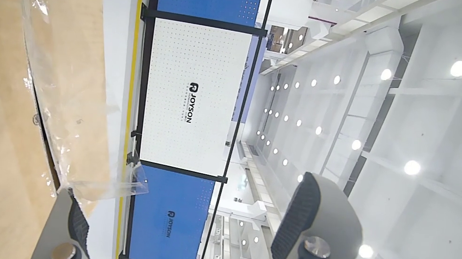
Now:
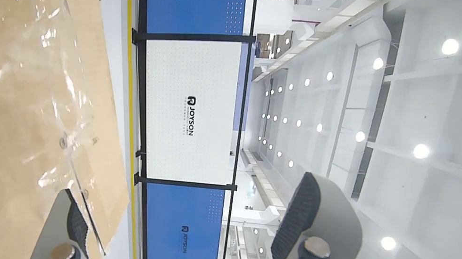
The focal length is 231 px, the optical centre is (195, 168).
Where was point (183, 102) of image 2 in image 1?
[185, 88]
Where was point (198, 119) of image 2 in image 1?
[198, 107]
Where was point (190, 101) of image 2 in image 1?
[192, 88]
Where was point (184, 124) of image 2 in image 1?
[183, 110]
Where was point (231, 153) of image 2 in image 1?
[228, 144]
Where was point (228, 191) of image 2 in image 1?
[218, 182]
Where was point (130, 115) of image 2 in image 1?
[130, 93]
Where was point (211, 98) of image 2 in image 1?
[214, 87]
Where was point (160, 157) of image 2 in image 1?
[155, 141]
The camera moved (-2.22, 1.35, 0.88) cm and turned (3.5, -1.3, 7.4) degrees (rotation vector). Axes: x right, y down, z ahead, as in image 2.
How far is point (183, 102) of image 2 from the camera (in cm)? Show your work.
Match in image 1: (185, 88)
Lens distortion: small
With the camera's turn undone = (185, 88) rotated by (-3.5, 1.3, -7.4) degrees = (181, 105)
Parallax in y = 105 − 102 = 3 px, too small to triangulate
Depth by eye ≈ 240.0 cm
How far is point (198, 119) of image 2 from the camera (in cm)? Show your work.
Match in image 1: (198, 107)
Lens distortion: small
With the camera's turn undone = (198, 107) rotated by (-3.5, 1.3, -7.4) degrees = (196, 122)
Parallax in y = 122 − 119 = 3 px, too small to triangulate
Depth by eye ≈ 243.1 cm
